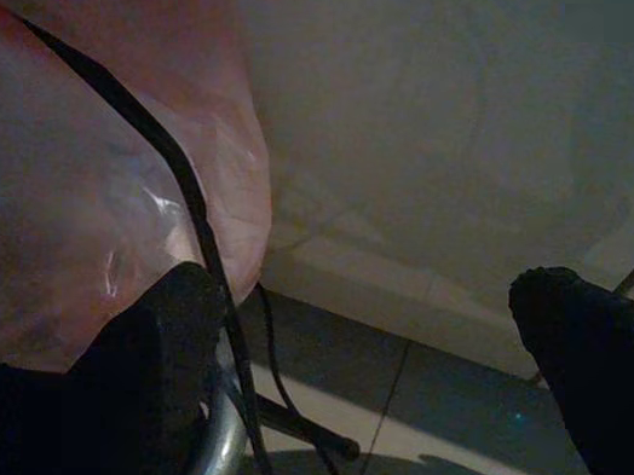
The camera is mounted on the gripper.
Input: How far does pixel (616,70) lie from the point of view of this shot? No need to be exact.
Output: Approx. 21 centimeters.
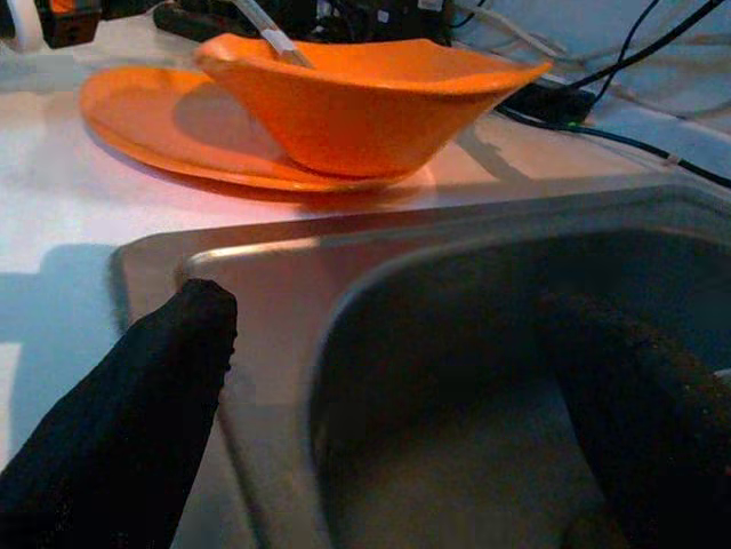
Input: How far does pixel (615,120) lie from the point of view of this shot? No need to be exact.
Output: Approx. 48 centimeters.
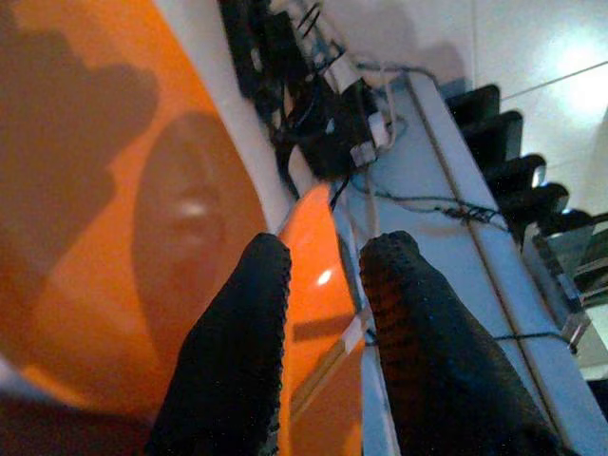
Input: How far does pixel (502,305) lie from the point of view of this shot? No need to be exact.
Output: Approx. 44 centimeters.
